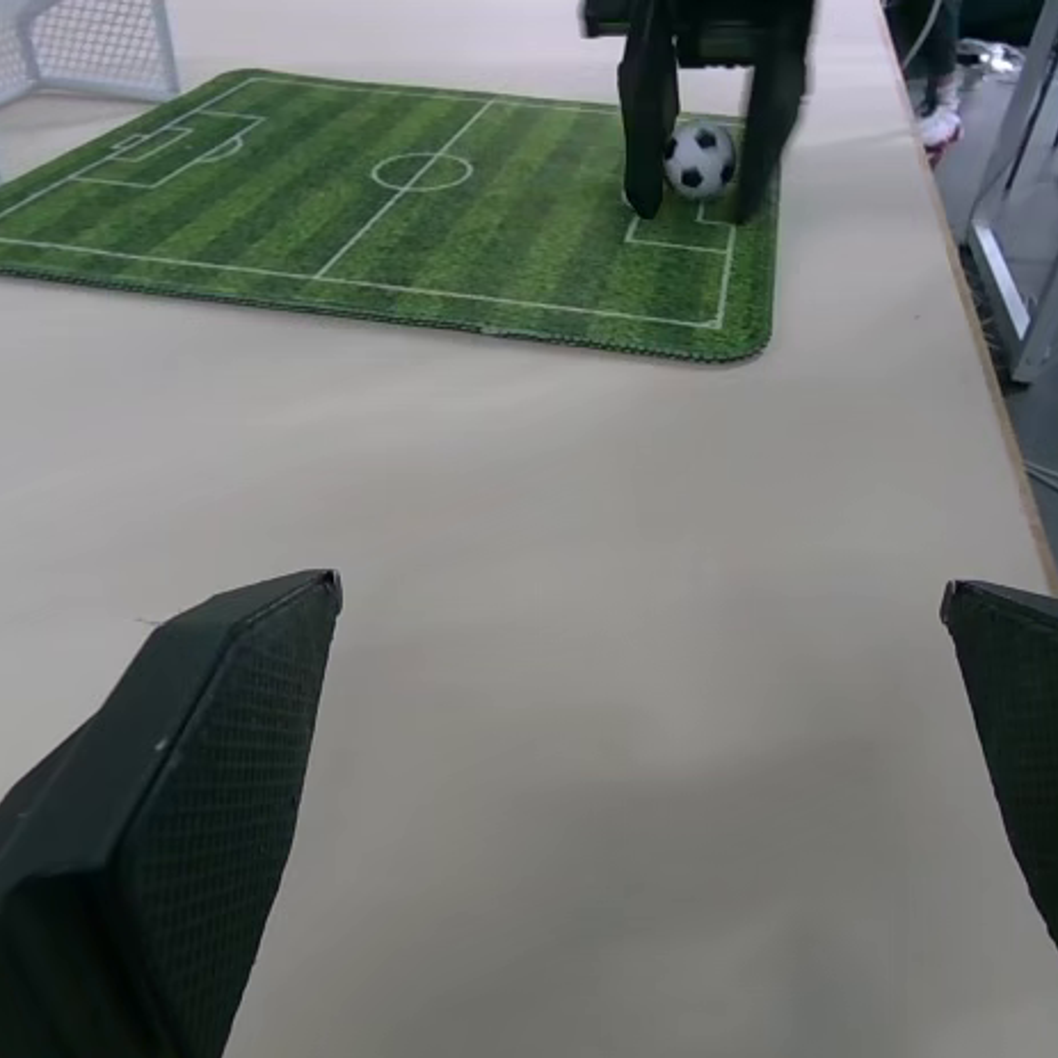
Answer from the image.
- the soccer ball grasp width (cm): 2
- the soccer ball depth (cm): 27
